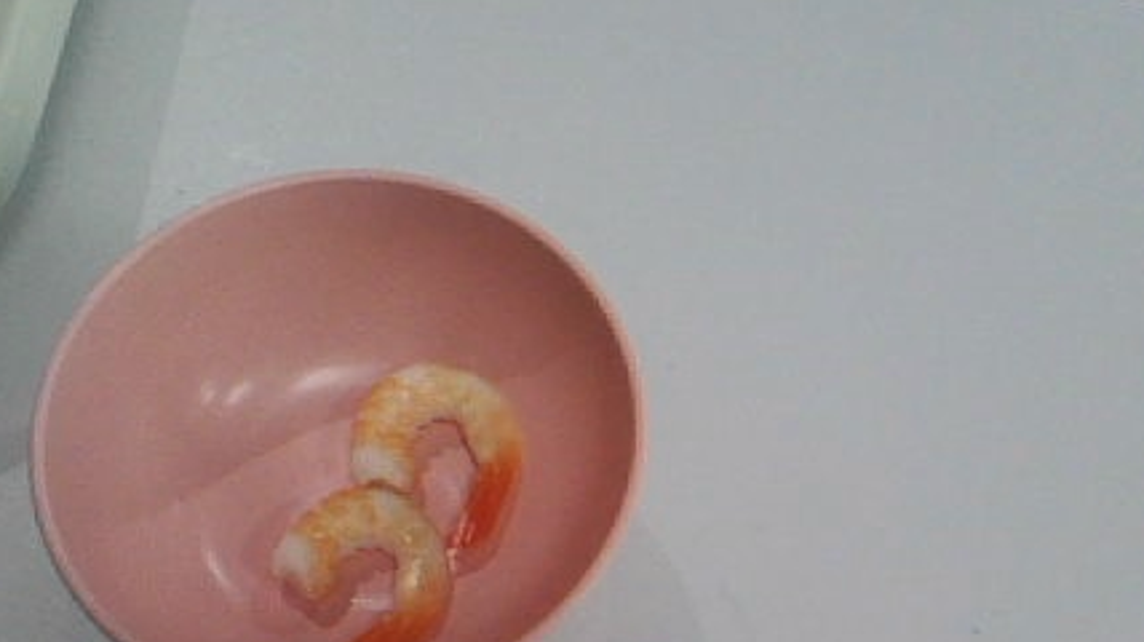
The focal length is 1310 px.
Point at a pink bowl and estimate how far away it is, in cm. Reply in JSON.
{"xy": [212, 370], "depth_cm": 33.1}
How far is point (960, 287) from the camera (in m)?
0.380
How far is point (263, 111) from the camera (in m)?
0.402
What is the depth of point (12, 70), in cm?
33.4
